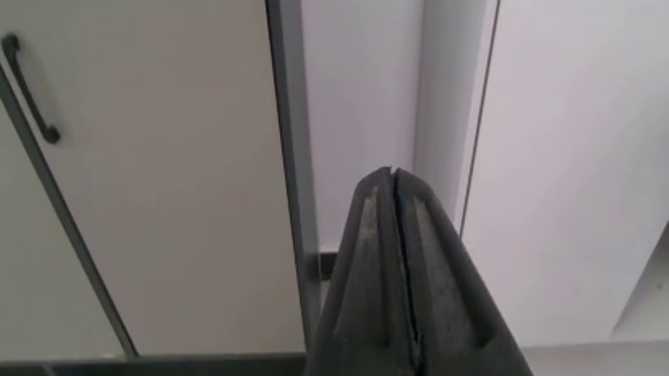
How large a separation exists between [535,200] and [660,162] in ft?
0.47

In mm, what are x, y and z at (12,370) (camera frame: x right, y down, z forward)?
(-558, 316, 912)

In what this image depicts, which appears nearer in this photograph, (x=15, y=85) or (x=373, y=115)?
(x=15, y=85)

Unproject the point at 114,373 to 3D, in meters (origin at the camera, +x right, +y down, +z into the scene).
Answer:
(-0.380, 0.320, 0.907)

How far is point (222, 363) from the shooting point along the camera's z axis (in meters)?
0.92

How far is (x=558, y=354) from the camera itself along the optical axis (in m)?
0.90

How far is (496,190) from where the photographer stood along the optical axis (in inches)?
23.97

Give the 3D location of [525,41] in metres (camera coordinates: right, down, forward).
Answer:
(0.185, -0.141, 0.509)

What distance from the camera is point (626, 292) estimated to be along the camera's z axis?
2.377 ft

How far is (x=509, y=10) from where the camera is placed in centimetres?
49.6

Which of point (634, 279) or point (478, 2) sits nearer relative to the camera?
point (478, 2)

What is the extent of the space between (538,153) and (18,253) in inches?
24.97

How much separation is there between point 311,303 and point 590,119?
43.9 cm

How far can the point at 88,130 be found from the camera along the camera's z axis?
1.829 ft

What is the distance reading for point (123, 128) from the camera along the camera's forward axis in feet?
1.83

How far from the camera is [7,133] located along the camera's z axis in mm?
560

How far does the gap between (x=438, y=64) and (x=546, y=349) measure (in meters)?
0.54

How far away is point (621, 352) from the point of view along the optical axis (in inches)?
34.75

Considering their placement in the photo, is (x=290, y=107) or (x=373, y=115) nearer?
(x=290, y=107)

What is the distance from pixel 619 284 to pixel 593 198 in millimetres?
178

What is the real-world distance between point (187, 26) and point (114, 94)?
107mm
